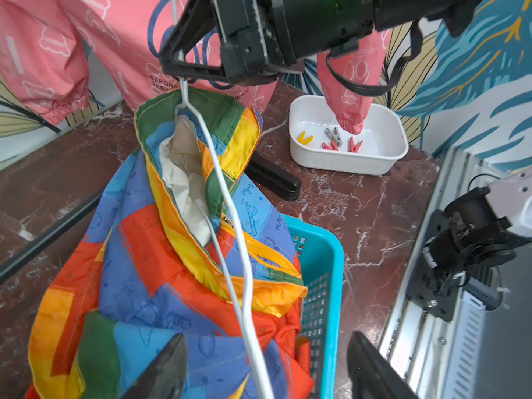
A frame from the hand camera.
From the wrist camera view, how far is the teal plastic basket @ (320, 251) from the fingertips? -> 260 millimeters
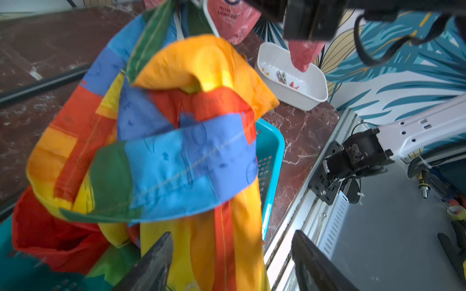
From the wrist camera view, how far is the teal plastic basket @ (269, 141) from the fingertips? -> 251 millimeters
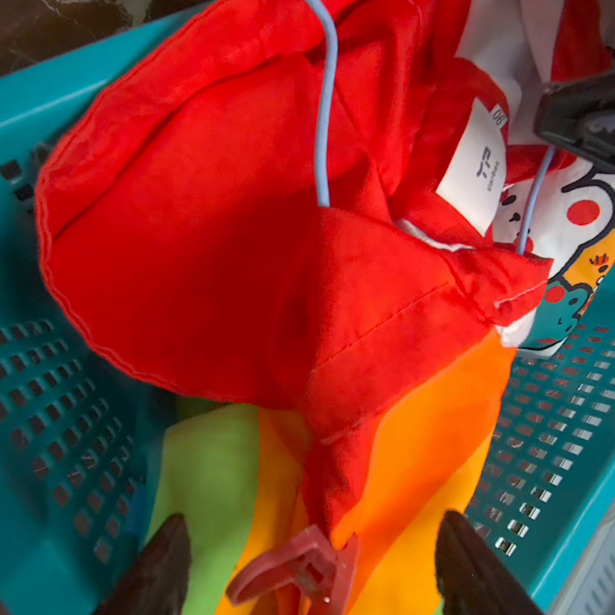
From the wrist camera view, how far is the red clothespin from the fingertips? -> 31 millimeters
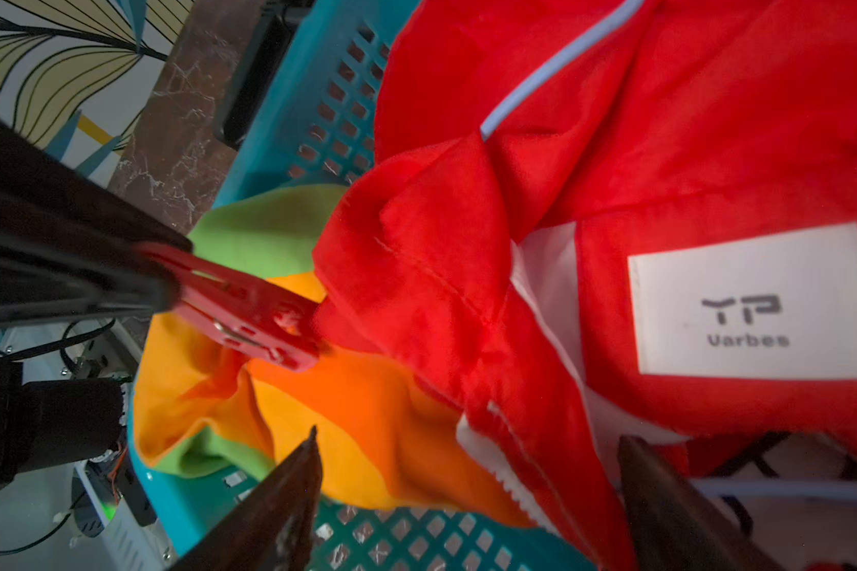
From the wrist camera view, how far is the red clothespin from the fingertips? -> 74 millimeters
